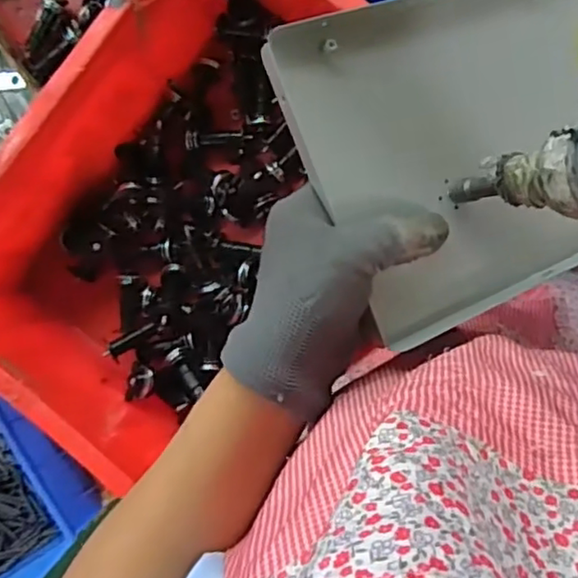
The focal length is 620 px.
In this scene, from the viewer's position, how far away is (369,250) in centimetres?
28.3

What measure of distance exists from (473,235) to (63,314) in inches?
17.54

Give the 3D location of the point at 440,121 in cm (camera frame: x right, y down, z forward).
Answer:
(8.4, -9.2, 32.7)

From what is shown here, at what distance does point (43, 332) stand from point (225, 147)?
9.22 inches

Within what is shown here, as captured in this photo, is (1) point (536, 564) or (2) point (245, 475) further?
(2) point (245, 475)

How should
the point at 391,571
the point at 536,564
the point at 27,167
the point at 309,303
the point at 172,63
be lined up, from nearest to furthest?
1. the point at 391,571
2. the point at 536,564
3. the point at 309,303
4. the point at 27,167
5. the point at 172,63

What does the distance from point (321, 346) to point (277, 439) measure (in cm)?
5.8

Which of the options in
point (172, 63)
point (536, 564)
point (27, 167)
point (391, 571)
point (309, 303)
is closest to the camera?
point (391, 571)

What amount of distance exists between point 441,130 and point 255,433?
0.186 metres

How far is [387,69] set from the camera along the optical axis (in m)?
0.320

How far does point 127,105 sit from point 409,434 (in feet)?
1.535

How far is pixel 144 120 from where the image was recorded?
60.8 centimetres

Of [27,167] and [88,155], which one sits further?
[88,155]

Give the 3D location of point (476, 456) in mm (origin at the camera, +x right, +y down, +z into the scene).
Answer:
(61, 54, 201)

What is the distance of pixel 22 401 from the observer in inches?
19.51

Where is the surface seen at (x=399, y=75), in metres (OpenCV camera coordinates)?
(0.060, -0.117, 0.324)

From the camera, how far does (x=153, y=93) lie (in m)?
0.587

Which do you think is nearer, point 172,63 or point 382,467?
point 382,467

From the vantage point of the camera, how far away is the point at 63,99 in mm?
488

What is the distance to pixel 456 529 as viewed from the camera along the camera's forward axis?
0.513 feet

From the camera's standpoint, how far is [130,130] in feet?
1.990

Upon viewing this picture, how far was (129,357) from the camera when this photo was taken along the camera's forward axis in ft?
1.982

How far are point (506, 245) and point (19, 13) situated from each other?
56.4 centimetres
